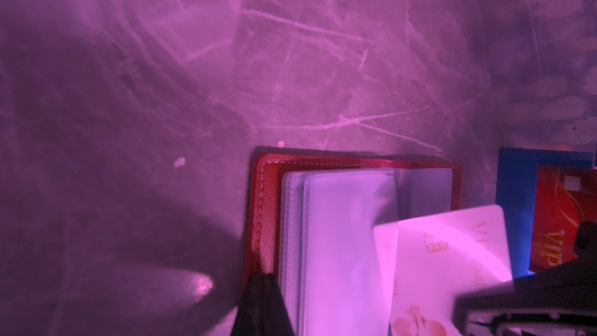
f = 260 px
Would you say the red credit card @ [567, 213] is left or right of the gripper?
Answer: right
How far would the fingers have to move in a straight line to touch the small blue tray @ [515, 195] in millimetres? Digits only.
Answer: 248
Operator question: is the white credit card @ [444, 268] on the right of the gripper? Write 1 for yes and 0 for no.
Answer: 1
